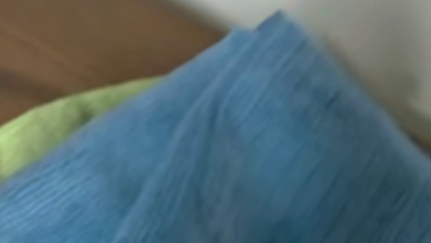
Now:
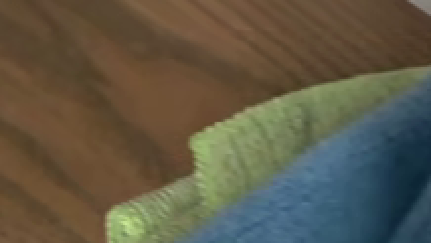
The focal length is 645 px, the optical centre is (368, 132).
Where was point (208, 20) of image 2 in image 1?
[27, 52]
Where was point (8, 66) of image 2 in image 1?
out of view
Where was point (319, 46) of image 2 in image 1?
[125, 64]
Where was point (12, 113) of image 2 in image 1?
out of view
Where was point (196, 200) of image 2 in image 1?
out of view
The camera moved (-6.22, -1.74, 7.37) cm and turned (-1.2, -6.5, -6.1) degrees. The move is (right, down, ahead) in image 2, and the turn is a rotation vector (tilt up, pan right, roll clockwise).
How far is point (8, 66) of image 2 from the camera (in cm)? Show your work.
Same point in image 1: out of view, so can't triangulate
Depth ≈ 22.8 cm
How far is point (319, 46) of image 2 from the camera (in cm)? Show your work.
Same point in image 1: (125, 64)
Lens distortion: small
With the camera's turn undone = (125, 64) rotated by (1.2, 6.5, 6.1) degrees = (214, 32)
Parallax in x = 214 - 319 = -105 px
Pixels from centre = 214 - 368 = -154 px
Depth = (focal length * move right - pixels from centre * move ahead) / parallax = (645 * (-6.22) - (-154) * 7.37) / (-105) = (-4011.9 - (-1134.98)) / (-105) = -2876.92 / (-105) = 27.4 cm
